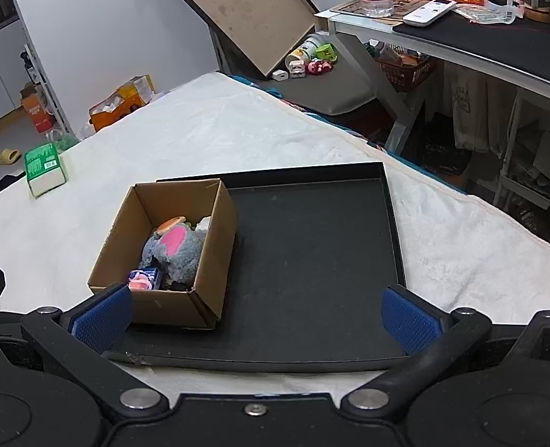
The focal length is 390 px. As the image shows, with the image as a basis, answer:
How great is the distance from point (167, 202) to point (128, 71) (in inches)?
54.53

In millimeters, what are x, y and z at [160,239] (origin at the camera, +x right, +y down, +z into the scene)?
(-149, 22, 494)

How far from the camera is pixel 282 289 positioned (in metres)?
0.486

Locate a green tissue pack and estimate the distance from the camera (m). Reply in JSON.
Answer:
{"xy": [45, 168], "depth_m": 0.754}

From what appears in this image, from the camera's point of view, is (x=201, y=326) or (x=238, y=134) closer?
(x=201, y=326)

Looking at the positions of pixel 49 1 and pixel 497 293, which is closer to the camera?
pixel 497 293

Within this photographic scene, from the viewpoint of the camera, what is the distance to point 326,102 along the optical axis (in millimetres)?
838

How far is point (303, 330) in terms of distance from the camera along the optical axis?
0.440m

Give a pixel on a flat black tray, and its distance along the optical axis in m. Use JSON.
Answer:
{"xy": [313, 267], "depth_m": 0.502}

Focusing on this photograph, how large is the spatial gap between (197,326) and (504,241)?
16.18 inches

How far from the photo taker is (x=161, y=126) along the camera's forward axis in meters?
0.857

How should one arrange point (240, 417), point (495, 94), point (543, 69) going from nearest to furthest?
point (240, 417)
point (543, 69)
point (495, 94)

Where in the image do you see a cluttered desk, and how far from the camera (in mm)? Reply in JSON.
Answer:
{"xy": [532, 42], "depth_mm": 436}

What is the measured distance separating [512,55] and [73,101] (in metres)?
1.720

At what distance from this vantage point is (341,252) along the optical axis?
51.0cm

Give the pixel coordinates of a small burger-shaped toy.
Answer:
(173, 222)

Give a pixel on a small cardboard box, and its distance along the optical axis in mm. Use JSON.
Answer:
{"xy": [162, 303], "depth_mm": 413}

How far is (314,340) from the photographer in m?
0.429

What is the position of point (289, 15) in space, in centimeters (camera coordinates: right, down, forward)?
(4.9, -60.6, 101.9)

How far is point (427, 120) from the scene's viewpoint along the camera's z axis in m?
0.978

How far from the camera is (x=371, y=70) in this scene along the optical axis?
0.735 meters

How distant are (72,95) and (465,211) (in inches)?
65.96
